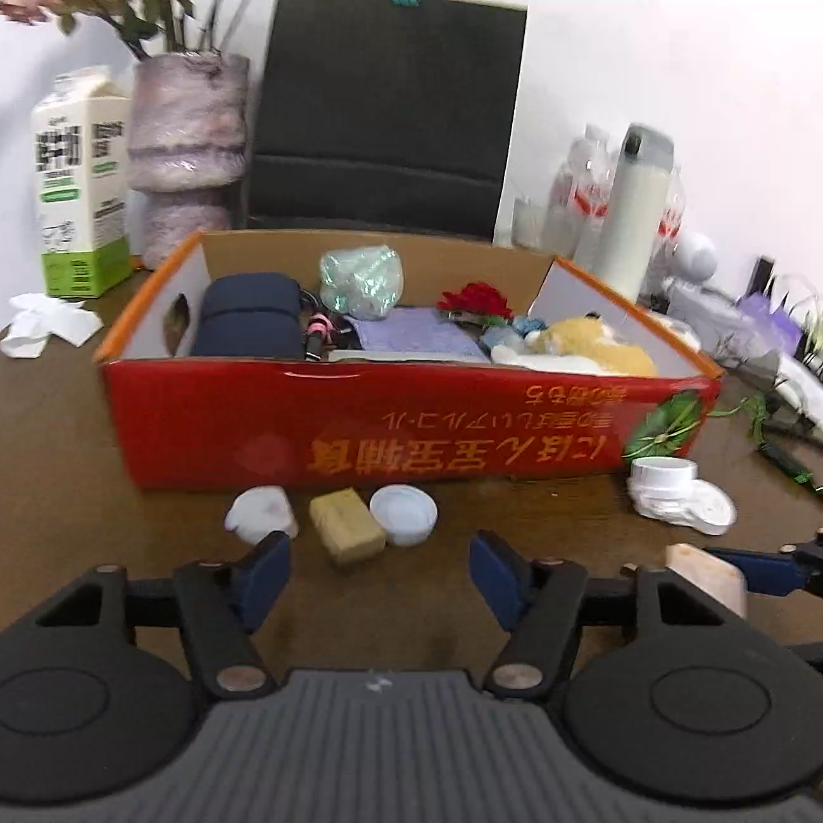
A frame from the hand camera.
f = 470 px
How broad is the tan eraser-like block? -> roughly 0.024 metres
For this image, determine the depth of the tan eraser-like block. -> Looks like 0.191 metres.
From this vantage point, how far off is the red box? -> It's roughly 0.202 metres from the lens.
